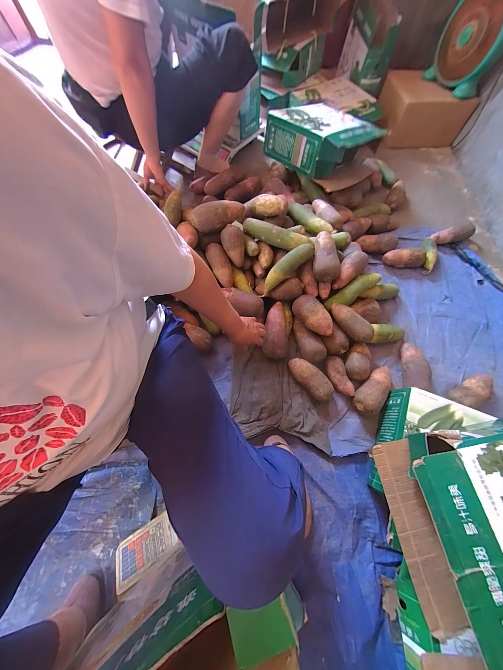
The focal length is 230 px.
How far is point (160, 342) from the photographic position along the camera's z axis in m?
0.37

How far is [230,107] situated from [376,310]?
87.0 cm

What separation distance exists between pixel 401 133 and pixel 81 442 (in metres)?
1.62

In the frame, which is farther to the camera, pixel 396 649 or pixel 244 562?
pixel 396 649

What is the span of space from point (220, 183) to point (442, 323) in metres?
1.01

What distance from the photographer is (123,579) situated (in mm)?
501

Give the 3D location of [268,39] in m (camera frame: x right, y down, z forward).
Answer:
(0.074, -1.301, 0.995)

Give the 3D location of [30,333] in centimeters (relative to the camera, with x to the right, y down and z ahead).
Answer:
(-13.3, -0.1, 13.6)

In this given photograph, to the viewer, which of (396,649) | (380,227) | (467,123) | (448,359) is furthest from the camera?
(467,123)

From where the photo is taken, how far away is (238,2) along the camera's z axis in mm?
750

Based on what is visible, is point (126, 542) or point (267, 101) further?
point (267, 101)

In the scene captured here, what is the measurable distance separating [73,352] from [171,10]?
1.31 m

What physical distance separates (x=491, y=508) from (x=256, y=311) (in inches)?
24.15

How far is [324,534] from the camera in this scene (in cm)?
58.1

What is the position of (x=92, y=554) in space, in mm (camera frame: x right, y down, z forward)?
(-397, 549, 565)

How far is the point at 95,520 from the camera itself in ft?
1.92

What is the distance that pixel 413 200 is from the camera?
104.9 centimetres

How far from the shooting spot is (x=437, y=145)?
1.10 m

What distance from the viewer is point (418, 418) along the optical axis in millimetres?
553

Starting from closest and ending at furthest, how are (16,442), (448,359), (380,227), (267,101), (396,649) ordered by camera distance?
(16,442), (396,649), (448,359), (380,227), (267,101)

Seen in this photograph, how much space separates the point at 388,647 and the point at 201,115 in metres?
1.60

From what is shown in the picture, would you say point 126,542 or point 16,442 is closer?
point 16,442

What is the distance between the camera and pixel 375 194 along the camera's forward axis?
102.4 cm
